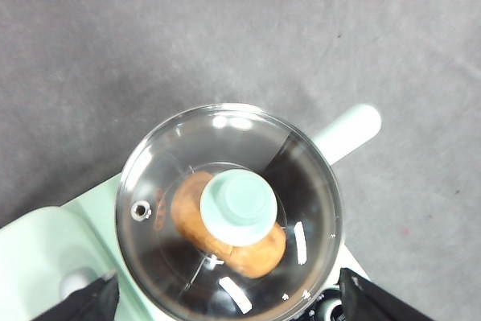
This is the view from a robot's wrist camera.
The mint-green knob at (238, 204) lies roughly 8.9 cm from the fingertips.
